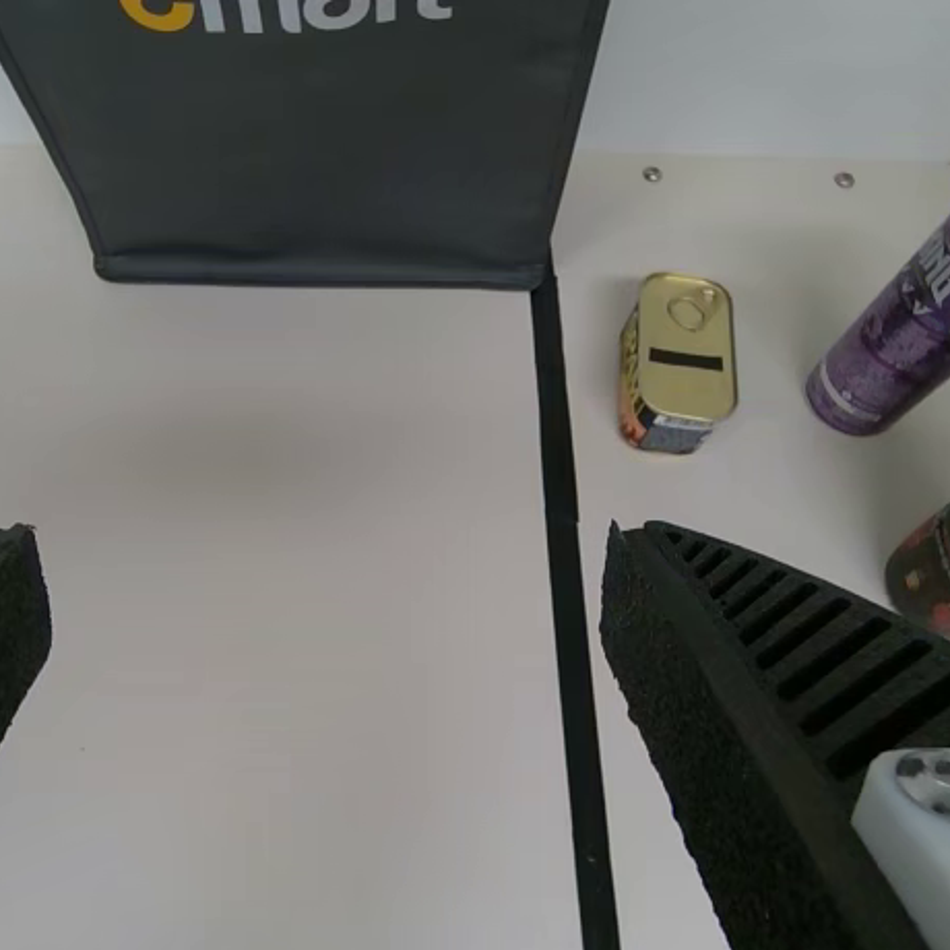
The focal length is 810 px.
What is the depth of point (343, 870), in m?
0.39
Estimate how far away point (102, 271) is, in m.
0.53
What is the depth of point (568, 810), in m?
0.40
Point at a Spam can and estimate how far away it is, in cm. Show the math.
Pixel: (678, 339)
Endpoints: (678, 275), (678, 453)
Size in pixels = 453 - 275 = 178 px
True size ≈ 10.9 cm
Distance from the camera = focal length × true size / size in pixels = 810 × 10.9 / 178 = 49.6 cm
